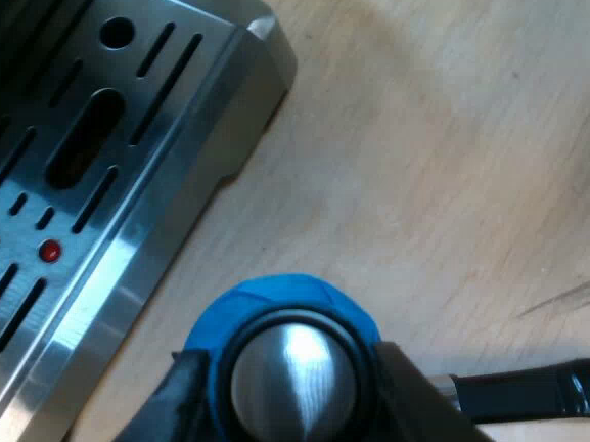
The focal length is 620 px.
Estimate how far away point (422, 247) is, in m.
0.320
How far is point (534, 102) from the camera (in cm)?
33.7
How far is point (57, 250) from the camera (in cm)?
28.0
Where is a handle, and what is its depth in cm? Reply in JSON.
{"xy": [518, 391], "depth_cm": 26.7}
